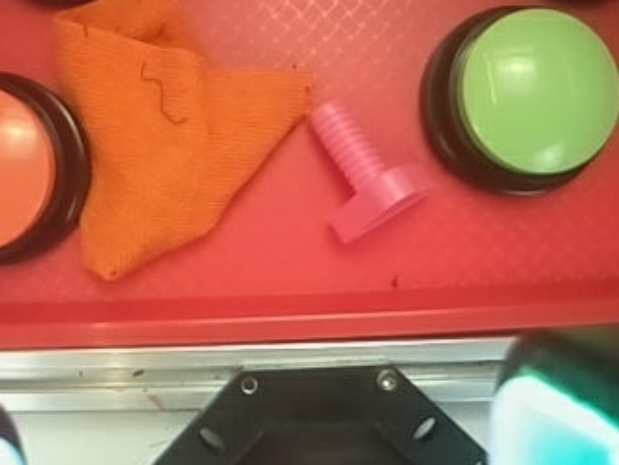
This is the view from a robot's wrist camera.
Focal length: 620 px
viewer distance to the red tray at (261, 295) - 28.6 centimeters
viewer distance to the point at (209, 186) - 25.7 centimeters
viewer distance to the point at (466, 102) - 26.3 centimeters
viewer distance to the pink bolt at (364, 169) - 26.5 centimeters
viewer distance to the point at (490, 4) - 29.1 centimeters
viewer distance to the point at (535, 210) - 29.4 centimeters
